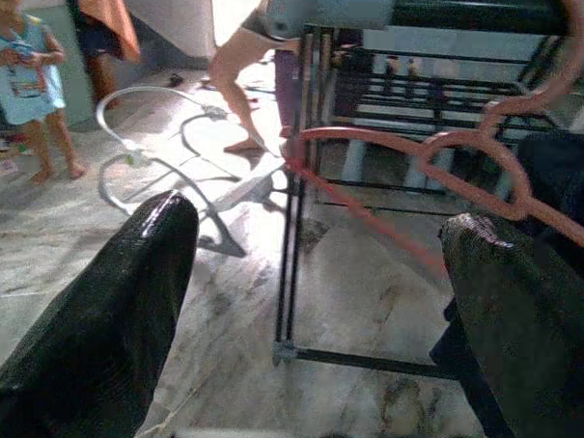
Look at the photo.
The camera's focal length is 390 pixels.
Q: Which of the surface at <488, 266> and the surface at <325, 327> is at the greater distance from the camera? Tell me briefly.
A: Probably the surface at <325, 327>.
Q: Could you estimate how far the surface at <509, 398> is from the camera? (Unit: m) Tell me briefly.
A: The surface at <509, 398> sits about 0.076m away.
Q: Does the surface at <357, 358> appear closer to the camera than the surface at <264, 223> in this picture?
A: Yes
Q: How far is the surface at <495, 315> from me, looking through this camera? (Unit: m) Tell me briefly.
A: Close to 0.079m.
